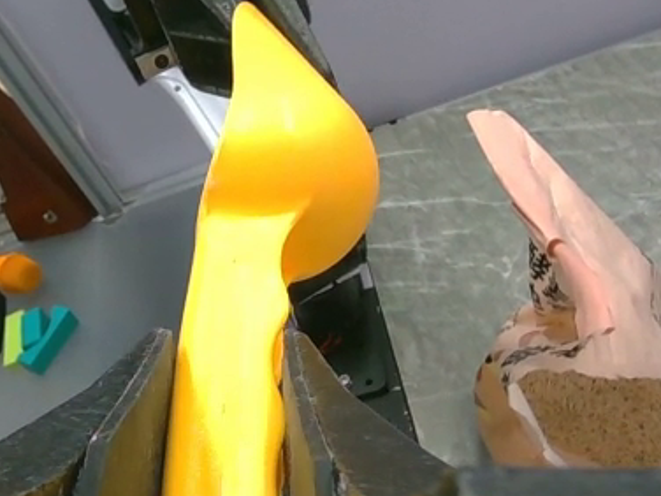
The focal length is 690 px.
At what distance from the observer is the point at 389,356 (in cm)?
63.1

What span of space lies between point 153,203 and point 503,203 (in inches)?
16.76

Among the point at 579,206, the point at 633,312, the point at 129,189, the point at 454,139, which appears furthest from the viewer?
the point at 129,189

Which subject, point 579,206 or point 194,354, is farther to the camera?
point 579,206

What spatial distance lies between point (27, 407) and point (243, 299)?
0.66m

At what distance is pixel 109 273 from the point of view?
0.80 metres

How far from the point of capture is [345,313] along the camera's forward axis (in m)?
0.65

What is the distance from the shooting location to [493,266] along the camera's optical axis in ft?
2.20

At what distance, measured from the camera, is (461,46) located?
32.60 inches

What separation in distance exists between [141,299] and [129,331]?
42mm

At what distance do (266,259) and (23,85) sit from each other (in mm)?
668

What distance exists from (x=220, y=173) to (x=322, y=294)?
0.44 metres

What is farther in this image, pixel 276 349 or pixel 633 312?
pixel 633 312

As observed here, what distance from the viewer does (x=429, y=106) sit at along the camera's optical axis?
88.1cm

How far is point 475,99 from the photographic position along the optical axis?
2.724ft

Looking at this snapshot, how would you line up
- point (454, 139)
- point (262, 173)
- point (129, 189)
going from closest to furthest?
point (262, 173)
point (454, 139)
point (129, 189)

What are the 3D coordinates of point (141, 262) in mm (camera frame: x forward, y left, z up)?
(801, 224, -18)

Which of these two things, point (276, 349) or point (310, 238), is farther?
point (310, 238)

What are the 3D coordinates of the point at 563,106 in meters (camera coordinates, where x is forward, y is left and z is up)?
(0.784, -0.251, 0.153)

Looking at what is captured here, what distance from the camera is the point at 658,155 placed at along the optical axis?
70.3cm

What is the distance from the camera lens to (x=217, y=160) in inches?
6.64

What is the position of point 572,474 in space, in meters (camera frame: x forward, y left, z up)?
(0.035, -0.012, -0.011)

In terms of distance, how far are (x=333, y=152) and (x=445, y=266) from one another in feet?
1.71
